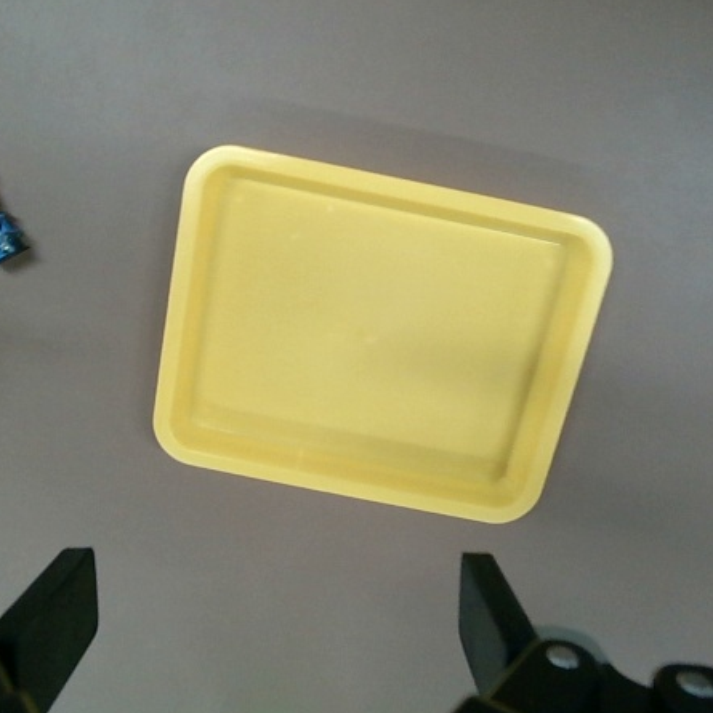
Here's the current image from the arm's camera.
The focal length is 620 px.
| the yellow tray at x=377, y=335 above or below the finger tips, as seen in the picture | above |
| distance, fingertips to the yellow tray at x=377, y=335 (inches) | 15 |
